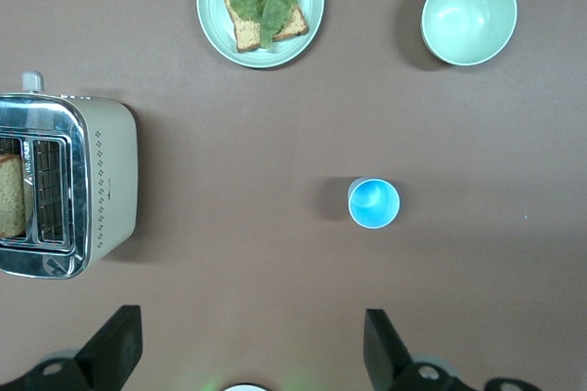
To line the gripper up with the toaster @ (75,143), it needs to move twenty-five centimetres left.
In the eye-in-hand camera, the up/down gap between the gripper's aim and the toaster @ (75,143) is nine centimetres up.
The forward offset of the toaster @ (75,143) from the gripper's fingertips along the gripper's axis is thirty-three centimetres.
